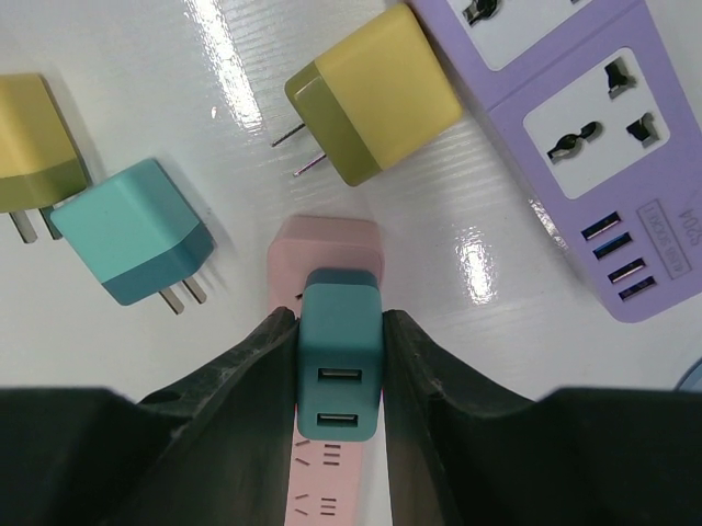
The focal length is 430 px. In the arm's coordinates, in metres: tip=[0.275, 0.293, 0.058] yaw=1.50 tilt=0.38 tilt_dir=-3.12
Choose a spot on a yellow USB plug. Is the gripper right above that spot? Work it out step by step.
Yellow USB plug: pixel (374, 98)
Going straight down, the gripper lands at: (346, 255)
Error right in the picture ≈ 0.010 m
Error up in the picture ≈ 0.068 m
Picture right, in the arm's axes = (cos(yaw), sin(yaw)) = (cos(1.50), sin(1.50)) = (0.071, 0.997)
Picture up, in the arm's axes = (-sin(yaw), cos(yaw)) = (-0.997, 0.071)
Move = error right × picture right + error up × picture up = 0.010 × (0.071, 0.997) + 0.068 × (-0.997, 0.071) = (-0.067, 0.015) m
New position = tip + move = (0.275, 0.293) + (-0.067, 0.015) = (0.208, 0.308) m
Distance to move = √((-0.067)² + 0.015²) = 0.069 m
Lined up (within 0.02 m)? 0.069 ≥ 0.02, so no
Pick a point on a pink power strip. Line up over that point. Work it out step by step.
Pink power strip: pixel (308, 243)
Going straight down, the gripper lands at: (346, 255)
Error right in the picture ≈ -0.012 m
Error up in the picture ≈ 0.018 m
Picture right, in the arm's axes = (cos(yaw), sin(yaw)) = (cos(1.50), sin(1.50)) = (0.071, 0.997)
Picture up, in the arm's axes = (-sin(yaw), cos(yaw)) = (-0.997, 0.071)
Move = error right × picture right + error up × picture up = -0.012 × (0.071, 0.997) + 0.018 × (-0.997, 0.071) = (-0.019, -0.011) m
New position = tip + move = (0.275, 0.293) + (-0.019, -0.011) = (0.256, 0.282) m
Distance to move = √((-0.019)² + (-0.011)²) = 0.022 m
Lined up already (within 0.02 m)? 0.022 ≥ 0.02, so no
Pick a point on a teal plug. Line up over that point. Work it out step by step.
Teal plug: pixel (340, 344)
Going straight down, the gripper lands at: (346, 255)
Error right in the picture ≈ 0.002 m
Error up in the picture ≈ 0.012 m (measured parallel to the ground, though from here the point appears below the landing spot)
Picture right, in the arm's axes = (cos(yaw), sin(yaw)) = (cos(1.50), sin(1.50)) = (0.071, 0.997)
Picture up, in the arm's axes = (-sin(yaw), cos(yaw)) = (-0.997, 0.071)
Move = error right × picture right + error up × picture up = 0.002 × (0.071, 0.997) + 0.012 × (-0.997, 0.071) = (-0.012, 0.003) m
New position = tip + move = (0.275, 0.293) + (-0.012, 0.003) = (0.263, 0.296) m
Distance to move = √((-0.012)² + 0.003²) = 0.012 m
Lined up already (within 0.02 m)? 0.012 < 0.02, so yes
